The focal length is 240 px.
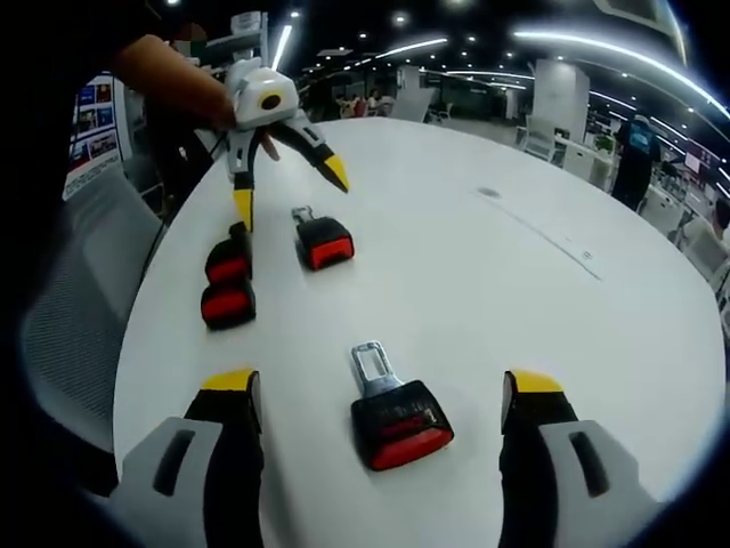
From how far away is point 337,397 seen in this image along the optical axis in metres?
0.146

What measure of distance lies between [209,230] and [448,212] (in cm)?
39.0

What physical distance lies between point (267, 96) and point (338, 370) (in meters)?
0.272

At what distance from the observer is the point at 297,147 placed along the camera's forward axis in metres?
0.254

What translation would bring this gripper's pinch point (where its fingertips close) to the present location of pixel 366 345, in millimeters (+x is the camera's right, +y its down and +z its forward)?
(-8, -5, 49)

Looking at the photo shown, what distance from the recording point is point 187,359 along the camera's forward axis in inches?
6.23

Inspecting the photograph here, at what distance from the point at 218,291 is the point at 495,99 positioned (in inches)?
211.35

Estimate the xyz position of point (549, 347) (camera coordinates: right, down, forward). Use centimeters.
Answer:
(15.7, 6.9, 16.3)

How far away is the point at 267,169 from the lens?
0.564 m

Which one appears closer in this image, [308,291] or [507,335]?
[507,335]

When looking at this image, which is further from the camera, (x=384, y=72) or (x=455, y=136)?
(x=384, y=72)

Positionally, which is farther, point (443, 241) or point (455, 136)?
point (455, 136)

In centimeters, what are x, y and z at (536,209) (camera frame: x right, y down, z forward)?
(28.6, -10.5, 33.8)

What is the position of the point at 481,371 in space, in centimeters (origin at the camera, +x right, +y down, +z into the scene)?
(8.2, 7.6, 15.6)

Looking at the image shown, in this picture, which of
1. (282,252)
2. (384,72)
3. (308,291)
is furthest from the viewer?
(384,72)

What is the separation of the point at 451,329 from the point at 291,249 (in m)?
0.203

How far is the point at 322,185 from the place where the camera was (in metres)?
0.429

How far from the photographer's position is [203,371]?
5.98 inches

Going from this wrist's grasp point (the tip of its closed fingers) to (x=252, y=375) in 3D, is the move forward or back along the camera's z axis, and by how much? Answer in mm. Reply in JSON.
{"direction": "back", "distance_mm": 30}

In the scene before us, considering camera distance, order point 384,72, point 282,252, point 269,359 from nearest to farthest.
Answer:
point 269,359 → point 282,252 → point 384,72

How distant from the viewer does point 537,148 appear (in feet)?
5.594

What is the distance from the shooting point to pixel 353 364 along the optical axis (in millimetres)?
167

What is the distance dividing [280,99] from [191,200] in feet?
1.466

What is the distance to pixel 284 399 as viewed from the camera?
0.469 ft

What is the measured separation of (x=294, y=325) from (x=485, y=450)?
0.579ft

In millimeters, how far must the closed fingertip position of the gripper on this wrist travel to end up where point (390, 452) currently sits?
43

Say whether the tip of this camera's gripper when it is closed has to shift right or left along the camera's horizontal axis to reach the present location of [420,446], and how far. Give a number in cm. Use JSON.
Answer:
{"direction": "right", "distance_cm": 2.0}
